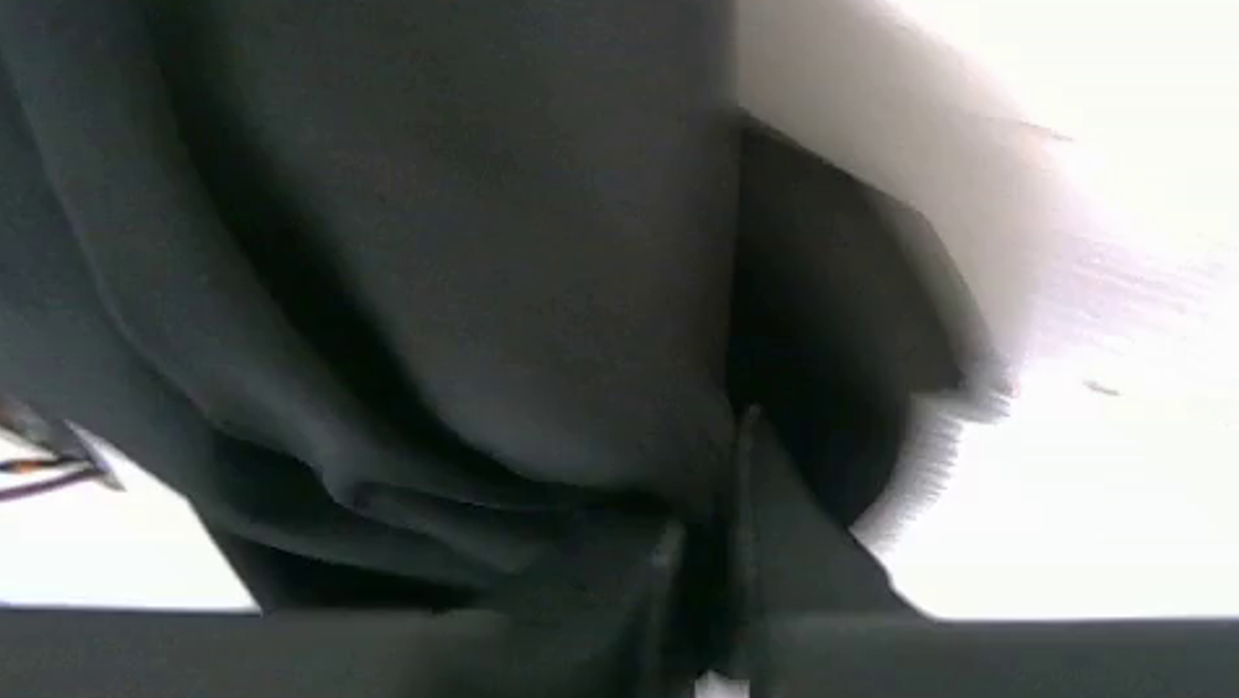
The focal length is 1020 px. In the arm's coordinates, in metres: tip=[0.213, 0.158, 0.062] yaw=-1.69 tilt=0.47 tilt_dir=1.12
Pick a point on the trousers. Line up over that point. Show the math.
Trousers: pixel (383, 139)
Where the gripper would land: (815, 295)
Offset right in the picture ≈ -0.071 m
Offset up in the picture ≈ 0.021 m
Picture right, in the arm's axes = (cos(yaw), sin(yaw)) = (cos(-1.69), sin(-1.69)) = (-0.119, -0.993)
Picture up, in the arm's axes = (-sin(yaw), cos(yaw)) = (0.993, -0.119)
Move = offset right * picture right + offset up * picture up = -0.071 * (-0.119, -0.993) + 0.021 * (0.993, -0.119) = (0.029, 0.068) m
New position = tip + move = (0.213, 0.158) + (0.029, 0.068) = (0.242, 0.226) m
Distance to move = sqrt(0.029^2 + 0.068^2) = 0.074 m
Lined up before moving (within 0.02 m)? 0.074 >= 0.02, so no
